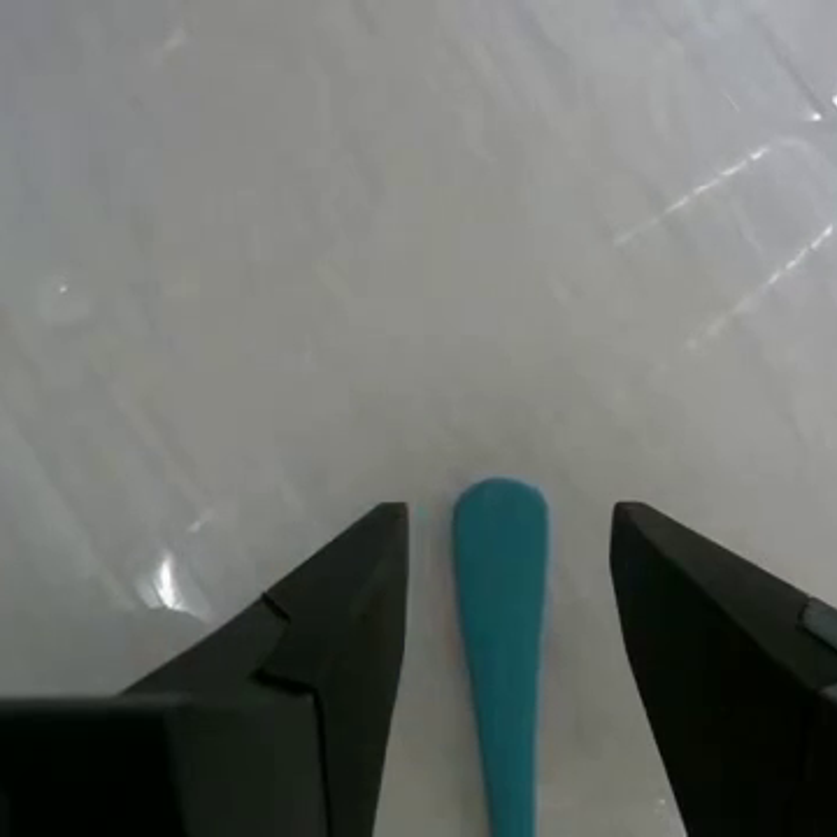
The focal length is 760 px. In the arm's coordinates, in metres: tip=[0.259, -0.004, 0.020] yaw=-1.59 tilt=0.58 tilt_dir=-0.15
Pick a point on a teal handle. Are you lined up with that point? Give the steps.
Teal handle: pixel (501, 675)
Going straight down, the gripper lands at: (500, 550)
Error right in the picture ≈ 0.000 m
Error up in the picture ≈ -0.022 m
Picture right, in the arm's axes = (cos(yaw), sin(yaw)) = (cos(-1.59), sin(-1.59)) = (-0.019, -1.000)
Picture up, in the arm's axes = (-sin(yaw), cos(yaw)) = (1.000, -0.019)
Move = error right × picture right + error up × picture up = 0.000 × (-0.019, -1.000) + (-0.022) × (1.000, -0.019) = (-0.022, 0.000) m
New position = tip + move = (0.259, -0.004) + (-0.022, 0.000) = (0.237, -0.004) m
Length of the move = √((-0.022)² + 0.000²) = 0.022 m
Lined up (within 0.02 m)? 0.022 ≥ 0.02, so no
